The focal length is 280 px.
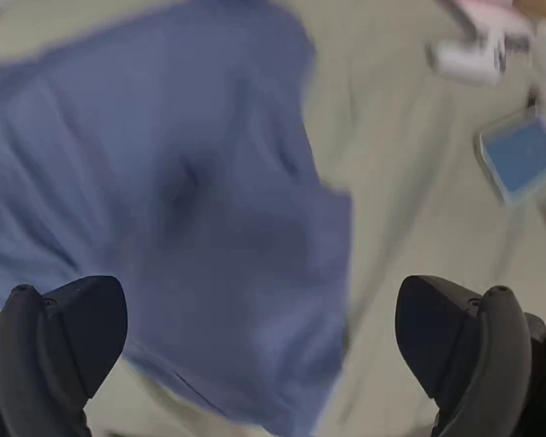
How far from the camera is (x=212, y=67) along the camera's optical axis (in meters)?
0.29

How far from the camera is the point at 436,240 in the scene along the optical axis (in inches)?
8.85

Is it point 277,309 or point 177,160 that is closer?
point 277,309

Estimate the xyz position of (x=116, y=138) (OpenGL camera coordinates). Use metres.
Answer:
(-0.169, 0.080, -0.263)

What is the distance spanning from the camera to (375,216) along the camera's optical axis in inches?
9.27

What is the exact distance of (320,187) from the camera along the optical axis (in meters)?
0.25

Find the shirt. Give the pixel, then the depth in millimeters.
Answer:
(143, 160), 255 millimeters

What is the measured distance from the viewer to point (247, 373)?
19.7 centimetres

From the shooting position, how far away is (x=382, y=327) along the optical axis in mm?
205

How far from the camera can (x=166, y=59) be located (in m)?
0.29

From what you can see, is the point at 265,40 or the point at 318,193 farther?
the point at 265,40

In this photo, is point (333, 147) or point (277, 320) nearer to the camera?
point (277, 320)

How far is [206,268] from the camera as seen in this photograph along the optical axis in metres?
0.22

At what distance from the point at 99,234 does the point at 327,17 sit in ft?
1.30

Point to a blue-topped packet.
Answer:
[522,157]

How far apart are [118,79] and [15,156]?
0.583ft

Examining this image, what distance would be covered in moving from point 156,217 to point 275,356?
0.15 meters

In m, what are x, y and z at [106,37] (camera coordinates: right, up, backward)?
(-0.262, 0.267, -0.318)

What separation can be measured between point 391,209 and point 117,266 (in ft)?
0.81
